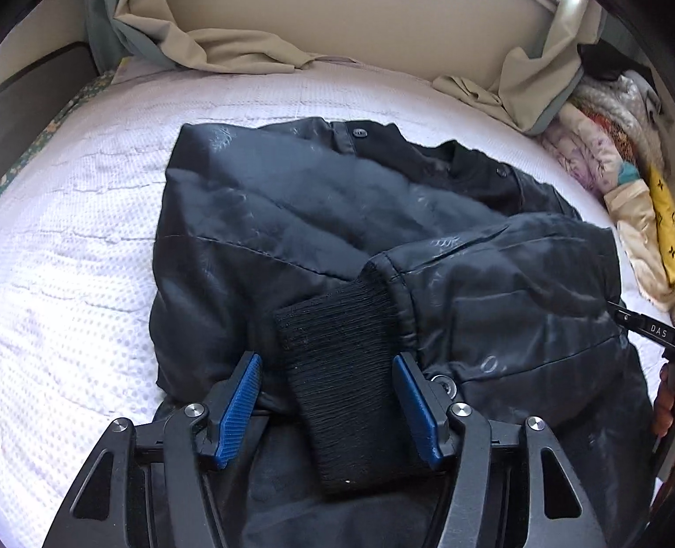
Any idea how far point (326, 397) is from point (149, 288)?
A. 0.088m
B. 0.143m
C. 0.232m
B
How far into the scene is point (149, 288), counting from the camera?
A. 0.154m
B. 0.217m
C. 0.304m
A
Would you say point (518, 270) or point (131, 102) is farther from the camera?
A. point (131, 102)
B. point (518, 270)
A
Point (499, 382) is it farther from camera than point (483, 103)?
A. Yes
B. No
B
